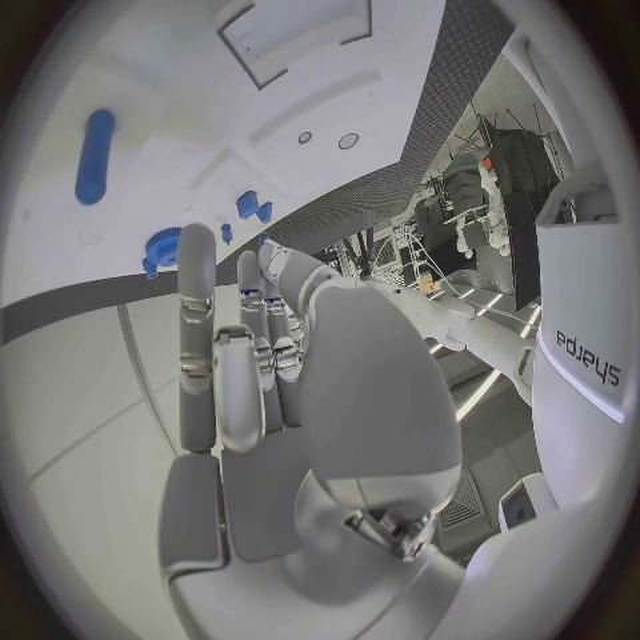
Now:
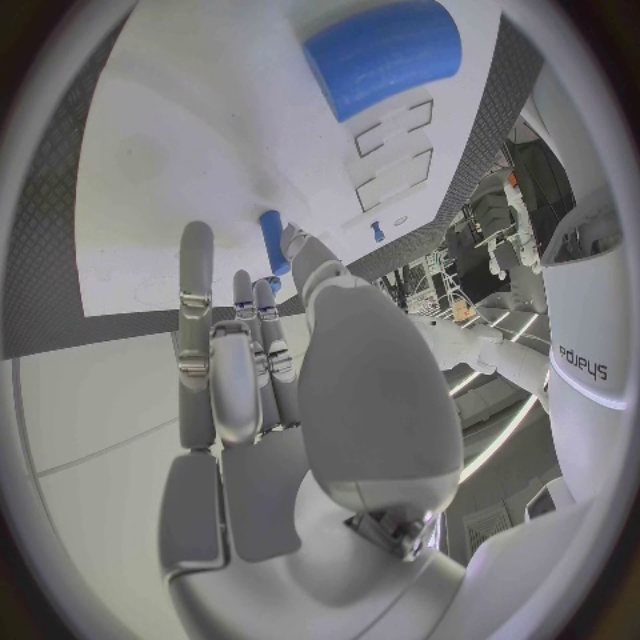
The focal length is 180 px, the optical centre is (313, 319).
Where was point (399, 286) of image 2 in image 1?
[362, 252]
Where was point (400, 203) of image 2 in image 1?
[347, 131]
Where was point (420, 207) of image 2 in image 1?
[377, 145]
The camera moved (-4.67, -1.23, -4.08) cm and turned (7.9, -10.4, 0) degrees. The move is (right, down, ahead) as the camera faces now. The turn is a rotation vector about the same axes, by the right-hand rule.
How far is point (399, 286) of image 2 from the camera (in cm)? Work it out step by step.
Same point in image 1: (362, 252)
Lens distortion: too large to triangulate
Depth ≈ 78.0 cm
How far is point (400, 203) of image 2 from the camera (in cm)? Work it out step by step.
Same point in image 1: (347, 131)
Lens distortion: too large to triangulate
Depth ≈ 18.4 cm
